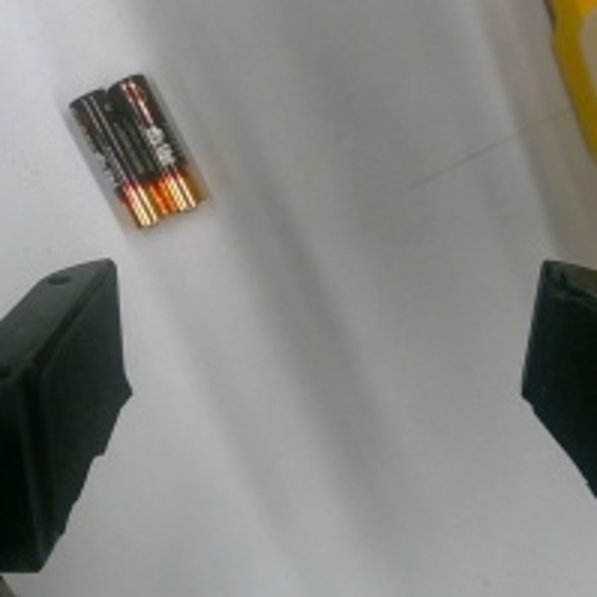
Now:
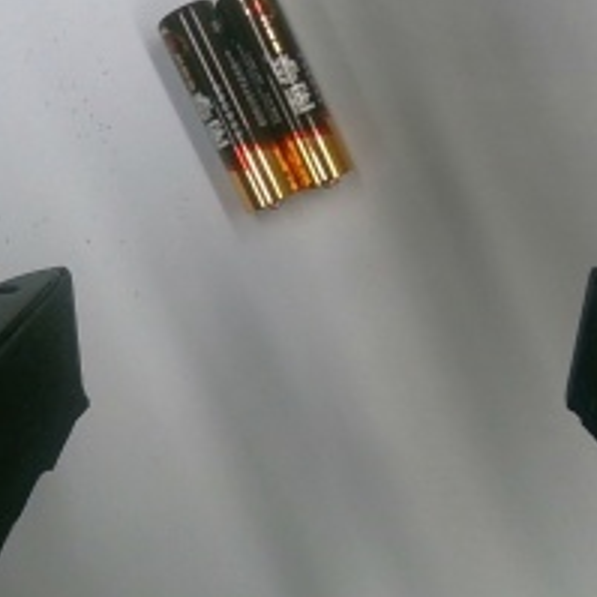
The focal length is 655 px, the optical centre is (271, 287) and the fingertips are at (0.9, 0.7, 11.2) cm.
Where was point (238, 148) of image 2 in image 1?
[125, 187]
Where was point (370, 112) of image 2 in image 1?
[221, 157]
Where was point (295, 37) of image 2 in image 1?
[162, 112]
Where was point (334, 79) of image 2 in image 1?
[194, 136]
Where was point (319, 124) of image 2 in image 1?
[180, 170]
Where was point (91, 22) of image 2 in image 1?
[23, 102]
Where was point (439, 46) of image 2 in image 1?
[268, 112]
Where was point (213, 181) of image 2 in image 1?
[112, 208]
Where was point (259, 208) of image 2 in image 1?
[142, 227]
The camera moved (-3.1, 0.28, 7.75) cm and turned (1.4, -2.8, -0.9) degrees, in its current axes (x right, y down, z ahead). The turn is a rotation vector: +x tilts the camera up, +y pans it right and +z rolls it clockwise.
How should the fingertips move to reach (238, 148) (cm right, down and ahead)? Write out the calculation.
In image 1: (125, 187)
Lens distortion: small
Corrected for the turn = (125, 187) rotated by (-1.4, 2.8, 0.9) degrees = (160, 202)
Disparity in x = 160 − 238 = -78 px
Pixels from centre = 160 − 271 = -111 px
Depth = (focal length × move right − pixels from centre × move ahead) ÷ disparity = (655 × (-3.1) − (-111) × 7.75) ÷ (-78) = (-2030.5 − (-860.25)) ÷ (-78) = -1170.25 ÷ (-78) = 15.0 cm
Right of the camera = (x − centre x) × depth ÷ focal length = (238 − 271) × 15.0 ÷ 655 = -0.8 cm
Down from the camera = (y − centre y) × depth ÷ focal length = (148 − 287) × 15.0 ÷ 655 = -3.2 cm
From the fingertips = (right, down, depth) − fingertips = (-0.8, -3.2, 15.0) − (0.9, 0.7, 11.2) = (-1.7, -3.9, 3.8) cm
Between the fingers? no
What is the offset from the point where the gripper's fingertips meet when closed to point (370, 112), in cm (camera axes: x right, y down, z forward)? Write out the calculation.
In image 1: (221, 157)
Lens distortion: small
Corrected for the turn = (221, 157) rotated by (-1.4, 2.8, 0.9) degrees = (255, 173)
Disparity in x = 255 − 370 = -115 px
Pixels from centre = 255 − 271 = -16 px
Depth = (focal length × move right − pixels from centre × move ahead) ÷ disparity = (655 × (-3.1) − (-16) × 7.75) ÷ (-115) = (-2030.5 − (-124)) ÷ (-115) = -1906.5 ÷ (-115) = 16.6 cm
Right of the camera = (x − centre x) × depth ÷ focal length = (370 − 271) × 16.6 ÷ 655 = 2.5 cm
Down from the camera = (y − centre y) × depth ÷ focal length = (112 − 287) × 16.6 ÷ 655 = -4.4 cm
From the fingertips = (right, down, depth) − fingertips = (2.5, -4.4, 16.6) − (0.9, 0.7, 11.2) = (1.6, -5.1, 5.4) cm
Between the fingers? no
